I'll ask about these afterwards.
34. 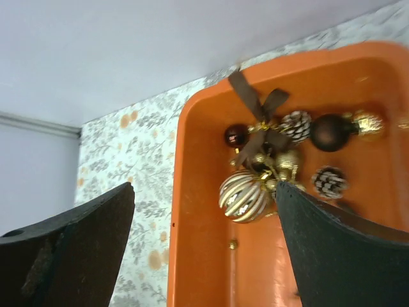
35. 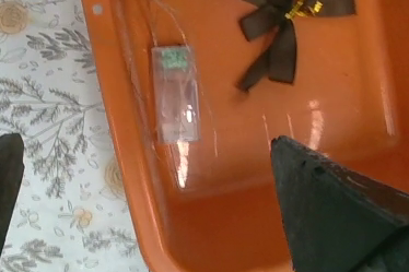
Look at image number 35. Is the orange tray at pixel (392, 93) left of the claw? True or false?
false

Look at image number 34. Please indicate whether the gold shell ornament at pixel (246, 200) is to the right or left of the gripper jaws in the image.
right

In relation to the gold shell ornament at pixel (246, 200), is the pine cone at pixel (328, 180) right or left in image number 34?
right

